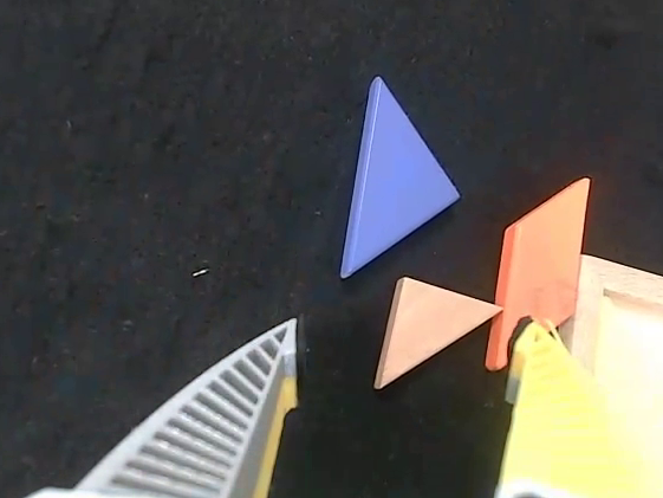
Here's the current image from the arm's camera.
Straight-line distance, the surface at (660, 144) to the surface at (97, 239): 201 millimeters.
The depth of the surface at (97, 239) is 154 millimeters.
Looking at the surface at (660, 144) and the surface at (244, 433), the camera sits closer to the surface at (244, 433).
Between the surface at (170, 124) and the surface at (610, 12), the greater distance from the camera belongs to the surface at (610, 12).
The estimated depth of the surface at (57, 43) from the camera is 162 millimeters.
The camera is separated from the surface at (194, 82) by 169 millimeters.
